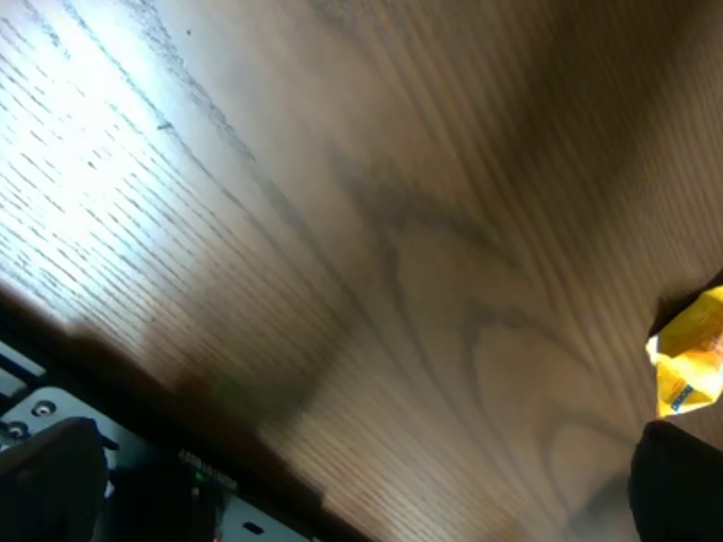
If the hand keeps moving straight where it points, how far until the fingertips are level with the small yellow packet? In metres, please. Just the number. 0.186
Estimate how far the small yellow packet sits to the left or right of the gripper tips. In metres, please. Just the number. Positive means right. 0.184
